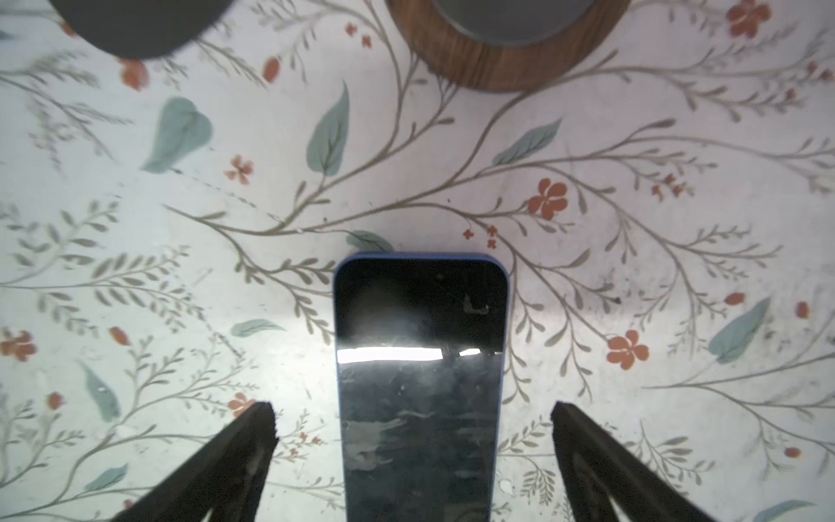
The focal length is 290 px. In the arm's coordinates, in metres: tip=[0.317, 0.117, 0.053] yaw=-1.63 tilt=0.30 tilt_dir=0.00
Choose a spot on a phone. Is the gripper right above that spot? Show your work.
Phone: pixel (420, 383)
Spot straight below the gripper: (417, 369)
Error right in the picture ~ 0.002 m
Error up in the picture ~ -0.007 m
Picture right, in the arm's axes = (cos(yaw), sin(yaw)) = (cos(-1.63), sin(-1.63)) = (-0.059, -0.998)
Picture up, in the arm's axes = (-sin(yaw), cos(yaw)) = (0.998, -0.059)
Move = error right * picture right + error up * picture up = 0.002 * (-0.059, -0.998) + (-0.007) * (0.998, -0.059) = (-0.007, -0.002) m
Goal = tip + move = (0.317, 0.117) + (-0.007, -0.002) = (0.310, 0.115) m
Length of the move = sqrt((-0.007)**2 + (-0.002)**2) = 0.007 m
Lined up (within 0.02 m)? 0.007 < 0.02, so yes
